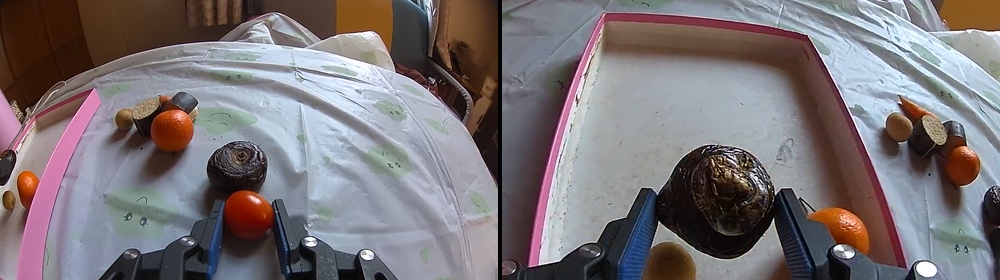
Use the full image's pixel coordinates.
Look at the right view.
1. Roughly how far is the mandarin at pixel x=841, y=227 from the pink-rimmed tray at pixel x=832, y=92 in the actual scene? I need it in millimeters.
Somewhere around 121 mm.
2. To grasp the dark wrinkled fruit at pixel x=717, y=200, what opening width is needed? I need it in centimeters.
About 4.5 cm.
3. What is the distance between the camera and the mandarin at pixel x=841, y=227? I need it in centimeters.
It's roughly 12.7 cm from the lens.
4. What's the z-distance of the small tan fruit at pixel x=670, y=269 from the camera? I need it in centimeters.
I'd say 11.8 cm.
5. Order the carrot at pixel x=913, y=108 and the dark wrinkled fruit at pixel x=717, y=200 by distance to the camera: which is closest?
The dark wrinkled fruit is nearer the lens.
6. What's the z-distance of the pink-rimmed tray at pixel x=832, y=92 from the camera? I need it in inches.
8.6 in from the camera.
